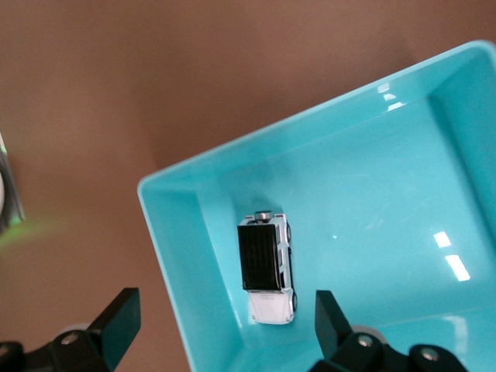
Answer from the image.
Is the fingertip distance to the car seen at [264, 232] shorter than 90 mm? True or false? False
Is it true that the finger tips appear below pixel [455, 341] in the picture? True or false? False
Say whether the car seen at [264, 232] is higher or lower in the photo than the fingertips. Higher
